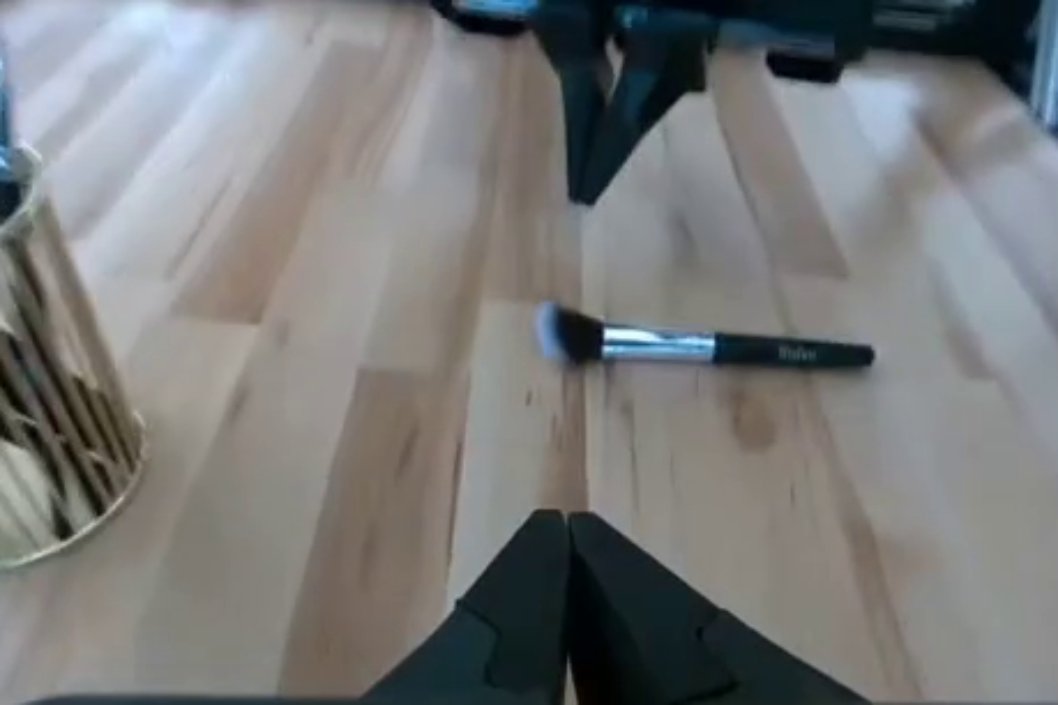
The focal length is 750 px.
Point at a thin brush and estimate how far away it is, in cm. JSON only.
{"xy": [582, 337], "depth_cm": 29.5}
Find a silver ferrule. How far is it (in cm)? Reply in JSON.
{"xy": [632, 344], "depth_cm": 29.9}
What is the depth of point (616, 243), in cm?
36.1
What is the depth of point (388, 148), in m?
0.405
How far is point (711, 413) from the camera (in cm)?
28.7
